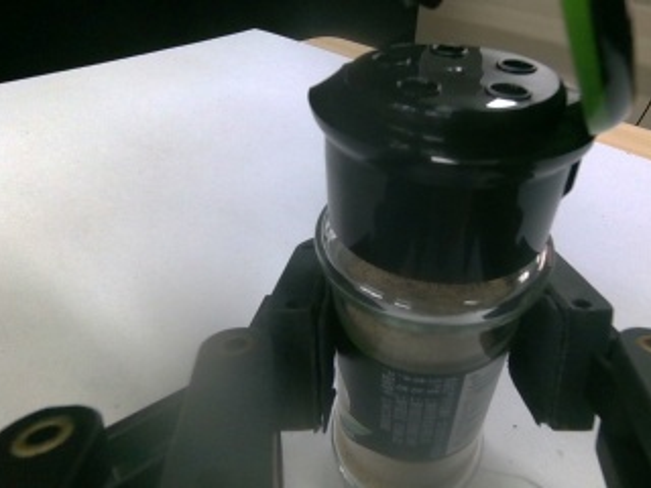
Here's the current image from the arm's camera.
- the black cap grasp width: 3.0 centimetres
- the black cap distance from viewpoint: 4.7 centimetres
